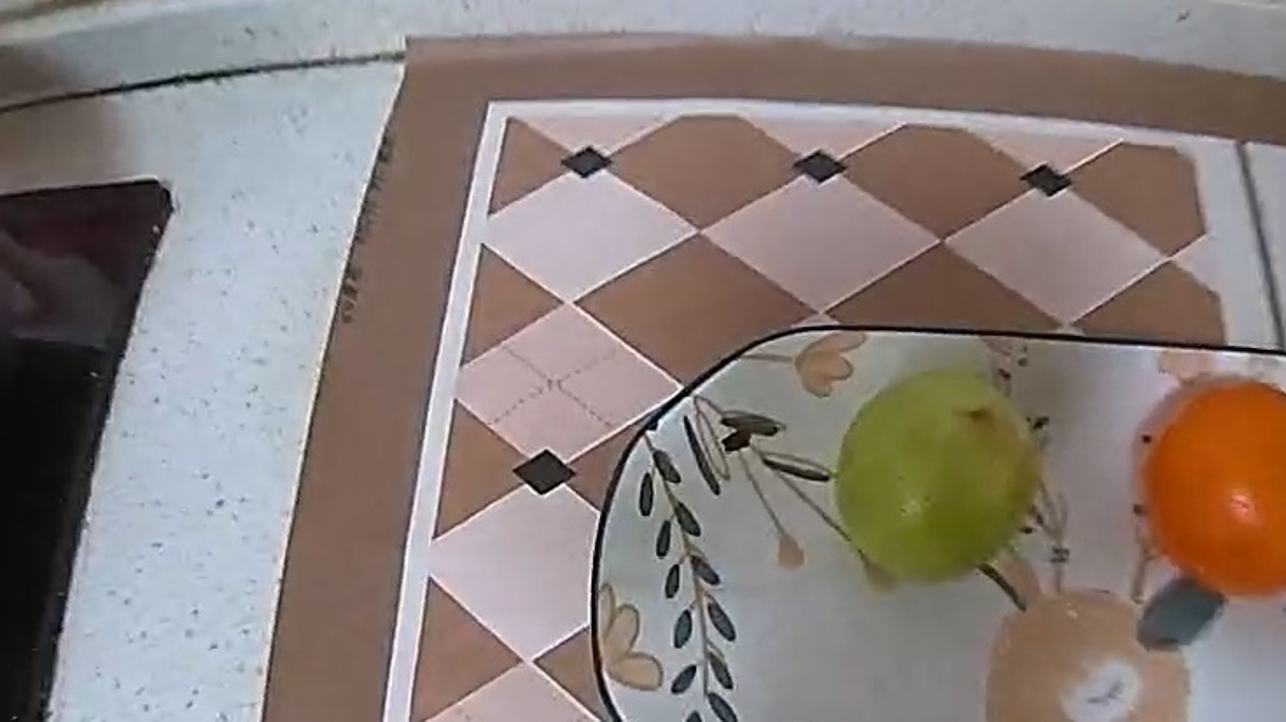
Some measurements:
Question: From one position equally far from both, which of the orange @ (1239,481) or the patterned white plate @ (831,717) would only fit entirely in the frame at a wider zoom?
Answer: The patterned white plate

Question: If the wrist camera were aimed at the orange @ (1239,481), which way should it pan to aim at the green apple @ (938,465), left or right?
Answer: Left

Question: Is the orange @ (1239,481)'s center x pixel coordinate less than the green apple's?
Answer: No

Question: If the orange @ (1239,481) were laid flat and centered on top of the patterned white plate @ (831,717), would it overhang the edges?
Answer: No

